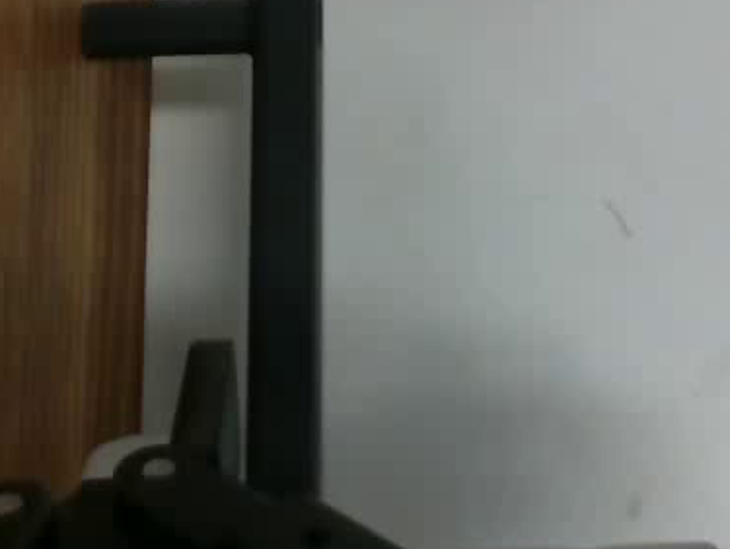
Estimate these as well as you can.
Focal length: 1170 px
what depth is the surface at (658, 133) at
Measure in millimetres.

298 mm or so.

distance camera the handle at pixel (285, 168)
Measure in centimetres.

The handle at pixel (285, 168) sits about 24 cm away.

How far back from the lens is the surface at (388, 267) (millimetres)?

I'd say 302 mm.

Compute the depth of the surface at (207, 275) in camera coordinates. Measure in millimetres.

That's 307 mm.

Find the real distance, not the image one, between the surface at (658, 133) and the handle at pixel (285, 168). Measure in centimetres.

That's roughly 11 cm.

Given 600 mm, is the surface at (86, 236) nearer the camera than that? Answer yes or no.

yes

